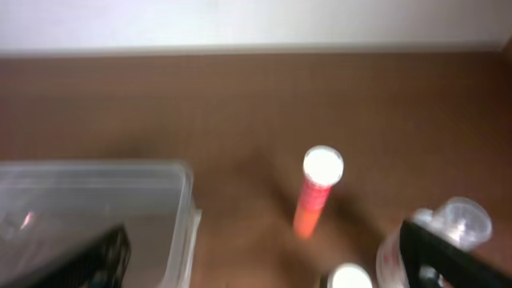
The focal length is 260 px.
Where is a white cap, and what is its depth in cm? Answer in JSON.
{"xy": [322, 166], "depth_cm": 22.4}
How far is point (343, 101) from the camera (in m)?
0.487
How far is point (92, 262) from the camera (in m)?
0.074
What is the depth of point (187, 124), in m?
0.455
